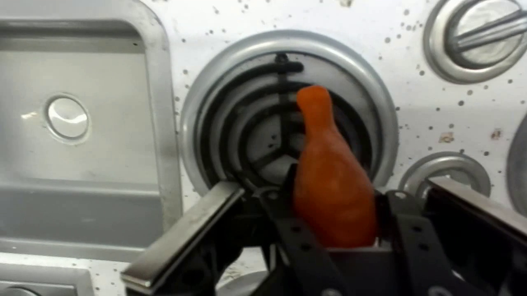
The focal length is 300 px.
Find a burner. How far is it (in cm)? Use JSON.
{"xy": [242, 139], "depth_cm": 17.8}
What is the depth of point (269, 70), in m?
0.162
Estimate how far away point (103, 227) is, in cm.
23.4
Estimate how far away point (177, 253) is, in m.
0.093
